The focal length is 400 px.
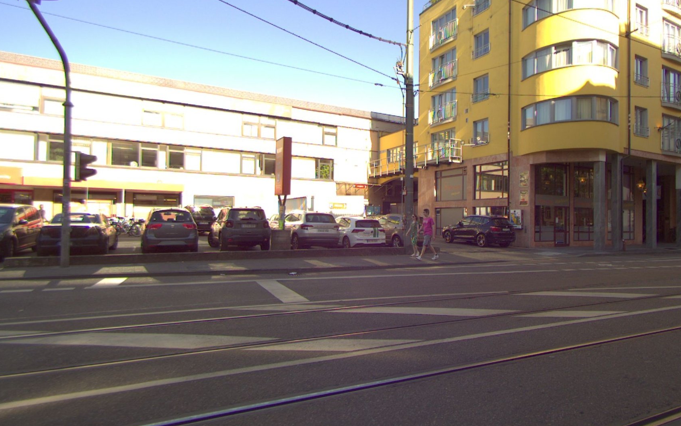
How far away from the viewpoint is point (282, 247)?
47.6ft

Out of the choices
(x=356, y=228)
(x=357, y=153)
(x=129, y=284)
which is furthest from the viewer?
(x=357, y=153)

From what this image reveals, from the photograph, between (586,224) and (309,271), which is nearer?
(309,271)

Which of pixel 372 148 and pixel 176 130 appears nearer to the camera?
pixel 176 130

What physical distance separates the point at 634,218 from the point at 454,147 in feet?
43.6

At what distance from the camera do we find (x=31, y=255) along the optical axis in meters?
13.3

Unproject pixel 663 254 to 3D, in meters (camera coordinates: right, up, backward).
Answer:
(15.33, -1.89, -18.02)

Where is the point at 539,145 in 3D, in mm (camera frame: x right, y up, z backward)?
(10495, 3420, -20311)

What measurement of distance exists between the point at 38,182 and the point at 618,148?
33.6 metres

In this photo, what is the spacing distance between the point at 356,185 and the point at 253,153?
9079 millimetres

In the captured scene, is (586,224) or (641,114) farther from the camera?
(586,224)

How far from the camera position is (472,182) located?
25.3 metres

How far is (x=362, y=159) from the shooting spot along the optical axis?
37269 millimetres

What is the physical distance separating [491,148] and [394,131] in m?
12.7

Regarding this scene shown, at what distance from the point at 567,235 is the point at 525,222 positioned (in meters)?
3.55

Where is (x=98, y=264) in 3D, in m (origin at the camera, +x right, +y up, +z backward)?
(-6.92, -1.40, -11.74)

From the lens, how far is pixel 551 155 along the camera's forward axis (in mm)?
20397

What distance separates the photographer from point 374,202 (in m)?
38.0

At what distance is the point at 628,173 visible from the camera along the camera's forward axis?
2608cm

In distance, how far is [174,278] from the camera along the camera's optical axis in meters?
10.3

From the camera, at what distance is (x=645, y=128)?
21.5 m

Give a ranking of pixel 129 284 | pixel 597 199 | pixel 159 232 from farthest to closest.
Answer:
pixel 597 199 → pixel 159 232 → pixel 129 284

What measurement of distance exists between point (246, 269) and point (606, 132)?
18878 millimetres
